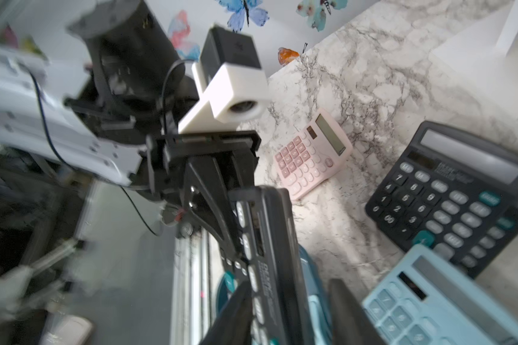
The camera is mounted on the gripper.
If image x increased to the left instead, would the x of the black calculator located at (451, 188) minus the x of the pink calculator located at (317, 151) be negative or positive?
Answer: negative
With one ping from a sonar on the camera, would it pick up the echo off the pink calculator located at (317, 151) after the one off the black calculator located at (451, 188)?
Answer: yes
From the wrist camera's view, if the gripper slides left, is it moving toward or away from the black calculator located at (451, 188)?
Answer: away from
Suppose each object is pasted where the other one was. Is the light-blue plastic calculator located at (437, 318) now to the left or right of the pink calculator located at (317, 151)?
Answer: left
